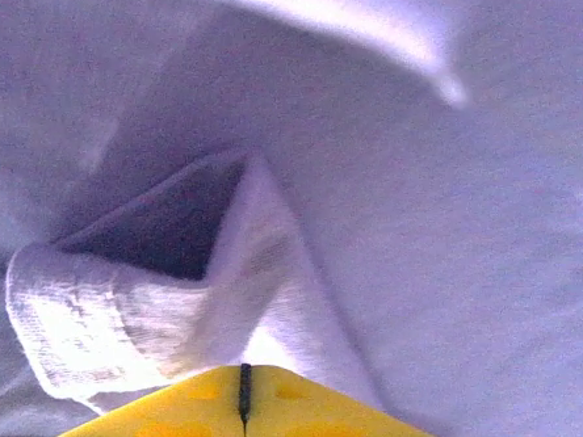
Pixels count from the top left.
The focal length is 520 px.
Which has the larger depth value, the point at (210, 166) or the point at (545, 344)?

Farther: the point at (545, 344)

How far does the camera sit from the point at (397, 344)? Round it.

It's 0.14 metres away.

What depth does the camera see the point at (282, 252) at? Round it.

Its depth is about 0.10 metres.

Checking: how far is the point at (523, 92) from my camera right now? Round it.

I'd say 0.09 metres.

